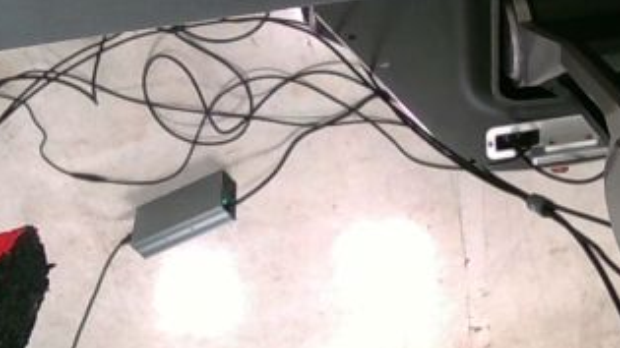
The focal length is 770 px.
Operator: For this image, determine the depth of the small grey box.
Robot: 4.6 feet
Operator: What's the span of the small grey box along its longest direction?
Robot: 0.7 feet
